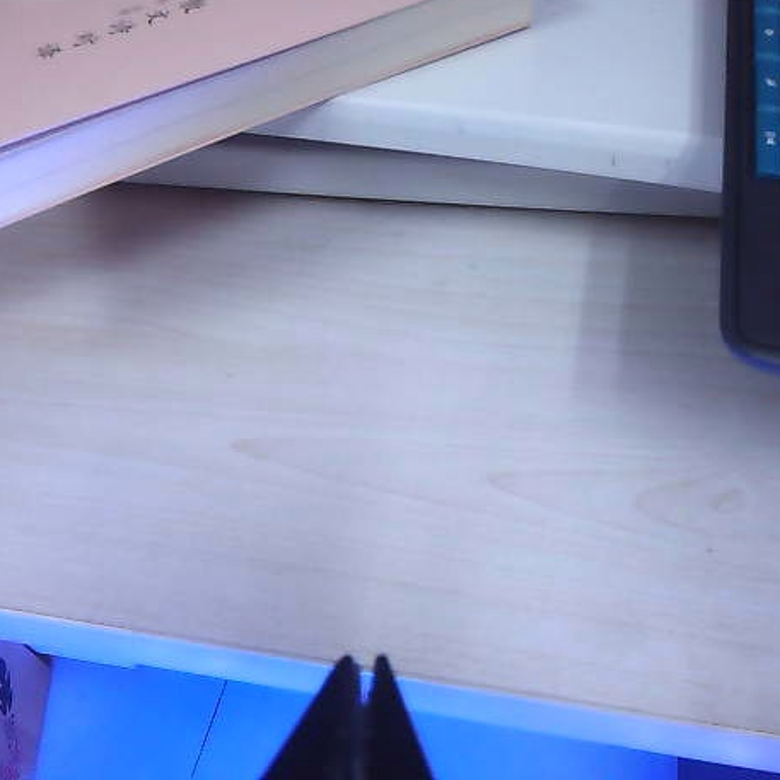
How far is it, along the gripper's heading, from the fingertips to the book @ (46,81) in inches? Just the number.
6.1
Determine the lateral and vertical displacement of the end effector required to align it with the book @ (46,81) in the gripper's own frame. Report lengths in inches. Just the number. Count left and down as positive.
4.0, -1.5
